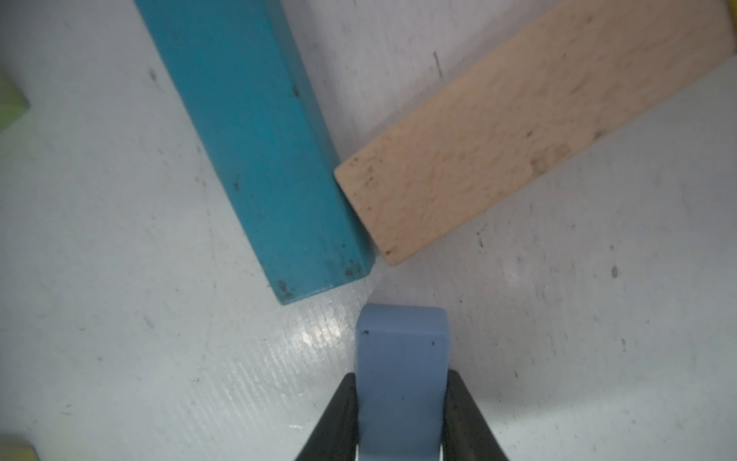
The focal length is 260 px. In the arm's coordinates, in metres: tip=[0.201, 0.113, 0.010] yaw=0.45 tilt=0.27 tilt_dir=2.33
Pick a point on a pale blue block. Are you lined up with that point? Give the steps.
Pale blue block: pixel (401, 339)
Where the gripper would land: (393, 386)
Gap right in the image: about 0.002 m
Gap up in the image: about 0.026 m
Image right, in the arm's axes = (cos(yaw), sin(yaw)) = (cos(0.45), sin(0.45)) = (0.900, 0.435)
Image up, in the arm's axes = (-sin(yaw), cos(yaw)) = (-0.435, 0.900)
Move = gap right * image right + gap up * image up = 0.002 * (0.900, 0.435) + 0.026 * (-0.435, 0.900) = (-0.010, 0.024) m
Target = tip + move = (0.201, 0.113) + (-0.010, 0.024) = (0.191, 0.137) m
Length of the move = sqrt((-0.010)^2 + 0.024^2) = 0.026 m
Lined up (within 0.02 m)? 0.026 >= 0.02, so no
